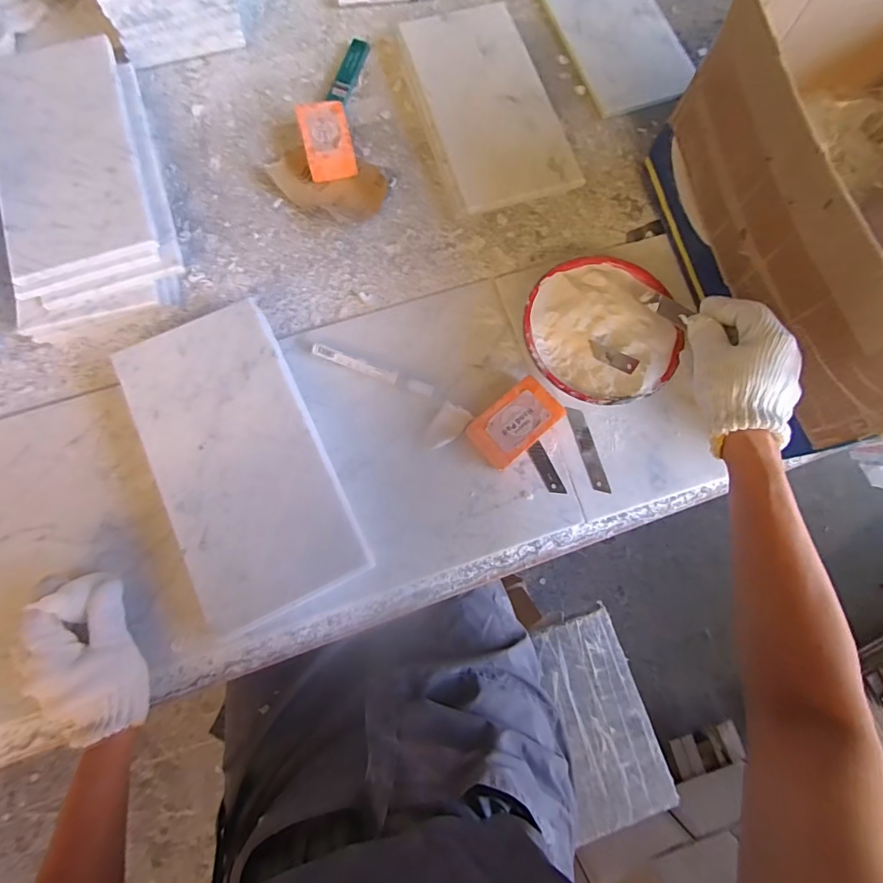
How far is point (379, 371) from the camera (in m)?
0.49
